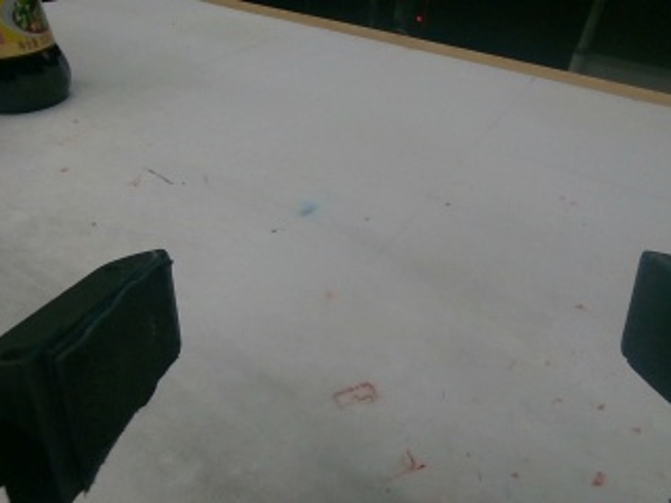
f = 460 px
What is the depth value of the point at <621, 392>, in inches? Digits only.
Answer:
6.1
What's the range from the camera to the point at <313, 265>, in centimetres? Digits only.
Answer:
20.2
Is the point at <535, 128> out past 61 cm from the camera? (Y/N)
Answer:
N.
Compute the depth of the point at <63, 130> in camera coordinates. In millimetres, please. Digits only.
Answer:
290
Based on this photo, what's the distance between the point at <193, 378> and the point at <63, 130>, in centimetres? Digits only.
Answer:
21.4
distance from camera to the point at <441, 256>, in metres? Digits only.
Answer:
0.208
